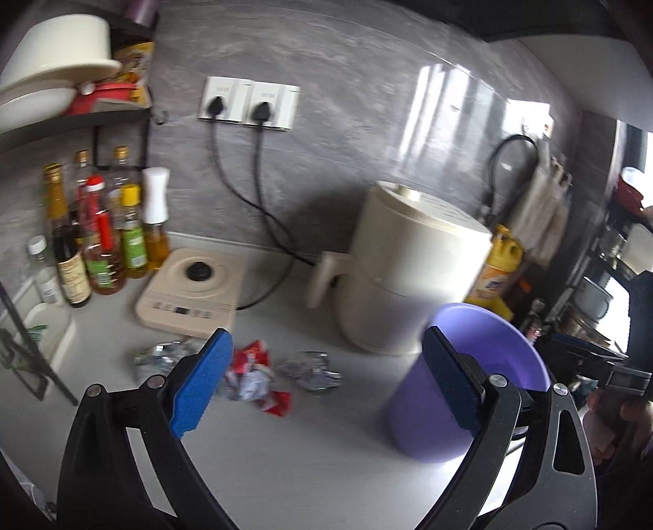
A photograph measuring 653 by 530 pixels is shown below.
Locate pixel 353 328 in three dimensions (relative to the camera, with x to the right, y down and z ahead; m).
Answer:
(0.045, 0.111, 0.404)

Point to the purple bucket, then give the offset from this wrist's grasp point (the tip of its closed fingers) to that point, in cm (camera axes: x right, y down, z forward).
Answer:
(427, 414), offset (10.8, 12.8, 8.4)

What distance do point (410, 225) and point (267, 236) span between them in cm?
31.7

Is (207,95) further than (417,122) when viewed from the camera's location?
No

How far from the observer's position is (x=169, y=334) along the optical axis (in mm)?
326

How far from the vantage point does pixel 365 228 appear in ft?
1.256

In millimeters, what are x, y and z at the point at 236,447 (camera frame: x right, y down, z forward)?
(-103, 216, 220)

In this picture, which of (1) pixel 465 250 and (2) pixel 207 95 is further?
(2) pixel 207 95

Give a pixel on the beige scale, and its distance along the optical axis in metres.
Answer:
(192, 294), 0.383 metres

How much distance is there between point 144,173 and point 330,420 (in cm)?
49.5

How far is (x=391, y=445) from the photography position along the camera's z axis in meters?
0.262

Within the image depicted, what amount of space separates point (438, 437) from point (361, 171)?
0.460 meters

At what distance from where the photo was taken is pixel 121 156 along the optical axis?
1.032ft

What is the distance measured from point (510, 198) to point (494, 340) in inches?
17.46

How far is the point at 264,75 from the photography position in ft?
1.149

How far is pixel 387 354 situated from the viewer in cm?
40.2

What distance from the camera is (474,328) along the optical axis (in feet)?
1.001

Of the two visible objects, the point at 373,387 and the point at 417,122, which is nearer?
the point at 373,387

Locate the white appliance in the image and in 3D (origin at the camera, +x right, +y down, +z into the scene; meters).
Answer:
[412, 269], at (0.117, 0.011, 0.323)

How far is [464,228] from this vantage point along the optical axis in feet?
0.979

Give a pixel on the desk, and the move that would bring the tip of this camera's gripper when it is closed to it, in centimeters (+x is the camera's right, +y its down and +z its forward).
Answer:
(286, 449), offset (-4.7, 18.9, 10.5)
